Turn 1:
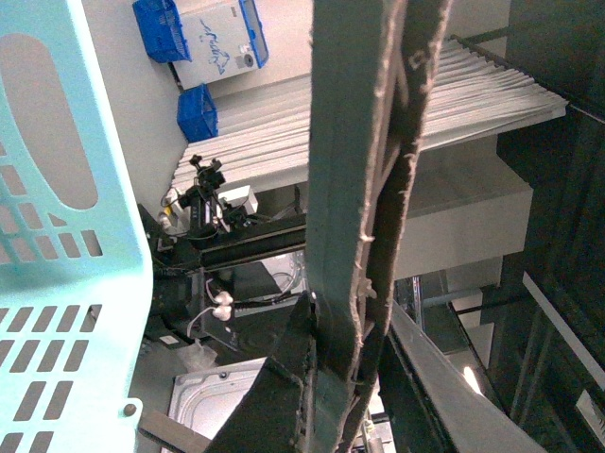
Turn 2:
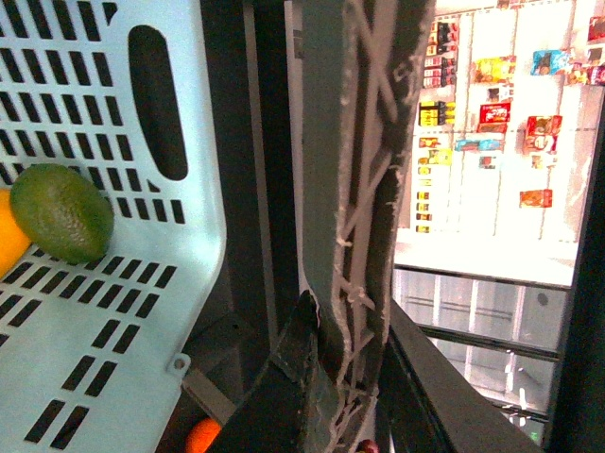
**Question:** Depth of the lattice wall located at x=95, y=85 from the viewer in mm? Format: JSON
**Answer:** {"value_mm": 309}

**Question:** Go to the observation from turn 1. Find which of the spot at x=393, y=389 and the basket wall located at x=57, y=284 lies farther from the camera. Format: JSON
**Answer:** {"value": "basket wall located at x=57, y=284"}

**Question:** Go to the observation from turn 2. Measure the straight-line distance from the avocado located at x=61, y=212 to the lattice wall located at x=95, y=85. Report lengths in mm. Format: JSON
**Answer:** {"value_mm": 110}

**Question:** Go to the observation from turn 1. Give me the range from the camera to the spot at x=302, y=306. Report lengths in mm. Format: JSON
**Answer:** {"value_mm": 83}

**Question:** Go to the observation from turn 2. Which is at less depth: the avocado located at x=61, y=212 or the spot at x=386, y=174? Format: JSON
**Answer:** {"value": "spot at x=386, y=174"}

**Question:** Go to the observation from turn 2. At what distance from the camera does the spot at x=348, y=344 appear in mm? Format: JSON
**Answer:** {"value_mm": 77}

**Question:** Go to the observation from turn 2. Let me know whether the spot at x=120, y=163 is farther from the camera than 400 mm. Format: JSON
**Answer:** {"value": false}

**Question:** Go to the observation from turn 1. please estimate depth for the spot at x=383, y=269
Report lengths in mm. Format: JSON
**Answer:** {"value_mm": 69}

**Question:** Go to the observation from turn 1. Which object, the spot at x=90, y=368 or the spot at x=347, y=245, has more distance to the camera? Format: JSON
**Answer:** {"value": "spot at x=90, y=368"}

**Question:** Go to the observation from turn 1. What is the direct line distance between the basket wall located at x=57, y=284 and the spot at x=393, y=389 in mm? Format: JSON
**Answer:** {"value_mm": 289}

